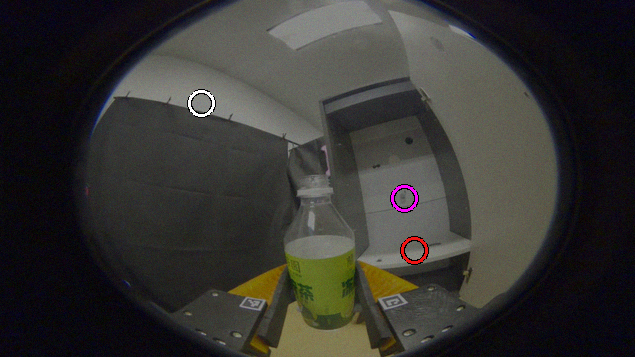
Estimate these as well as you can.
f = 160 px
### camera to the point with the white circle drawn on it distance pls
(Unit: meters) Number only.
1.300

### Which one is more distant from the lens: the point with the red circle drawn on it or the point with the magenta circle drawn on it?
point with the magenta circle drawn on it

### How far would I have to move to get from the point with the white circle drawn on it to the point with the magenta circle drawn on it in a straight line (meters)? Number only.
2.205

